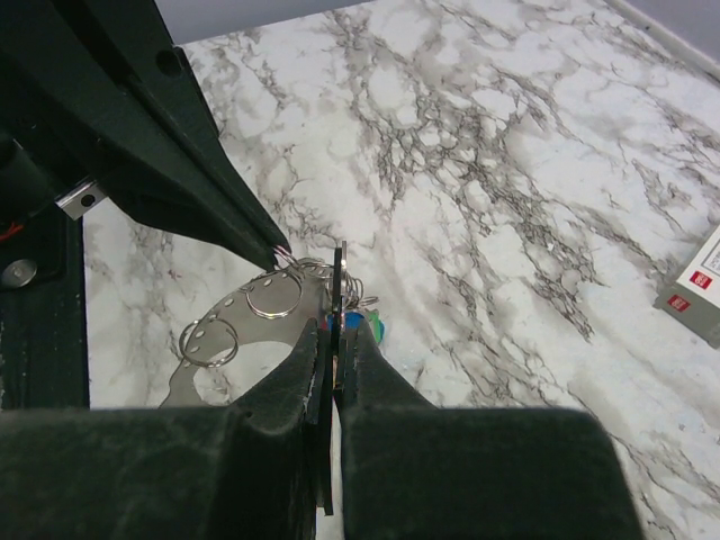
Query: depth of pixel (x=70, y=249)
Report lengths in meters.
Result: 0.403 m
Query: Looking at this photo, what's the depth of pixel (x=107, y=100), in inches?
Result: 5.6 in
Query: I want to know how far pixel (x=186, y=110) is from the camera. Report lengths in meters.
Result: 0.157 m
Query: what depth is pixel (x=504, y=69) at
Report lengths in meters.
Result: 0.529 m
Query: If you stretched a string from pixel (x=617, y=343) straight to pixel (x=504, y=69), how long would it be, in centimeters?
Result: 35.7 cm
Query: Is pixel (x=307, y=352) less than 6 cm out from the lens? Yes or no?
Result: no
